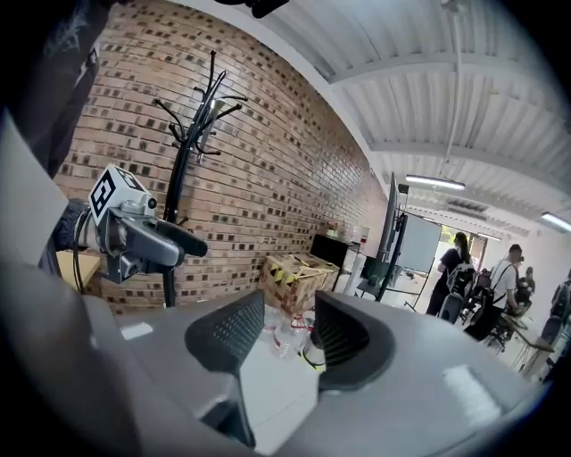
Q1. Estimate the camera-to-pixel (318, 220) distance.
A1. 1444 mm.

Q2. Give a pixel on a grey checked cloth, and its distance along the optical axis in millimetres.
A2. I don't see the grey checked cloth anywhere in the frame.

